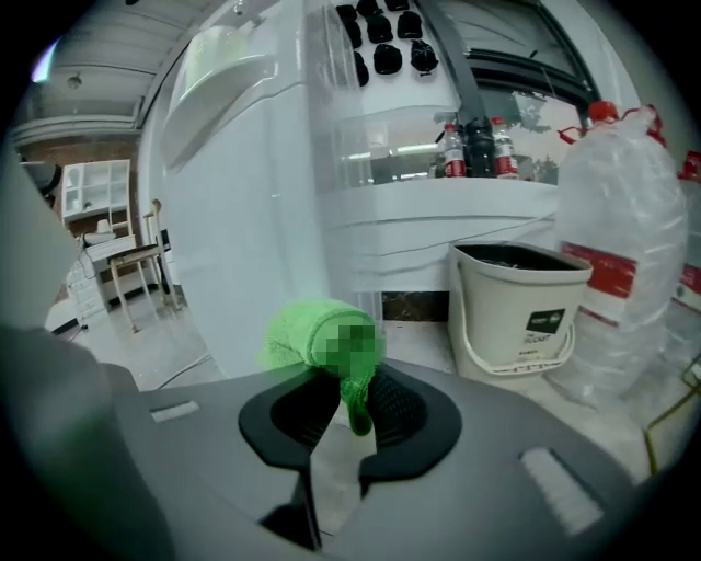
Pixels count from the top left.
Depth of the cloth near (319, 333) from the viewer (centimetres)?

roughly 8.4 cm

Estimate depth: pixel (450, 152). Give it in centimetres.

roughly 38.8 cm

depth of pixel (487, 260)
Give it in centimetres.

roughly 32.5 cm

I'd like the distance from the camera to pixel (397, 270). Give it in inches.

roughly 16.8 in

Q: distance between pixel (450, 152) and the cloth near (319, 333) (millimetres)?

roughly 601 mm

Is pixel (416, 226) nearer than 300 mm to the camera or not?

no

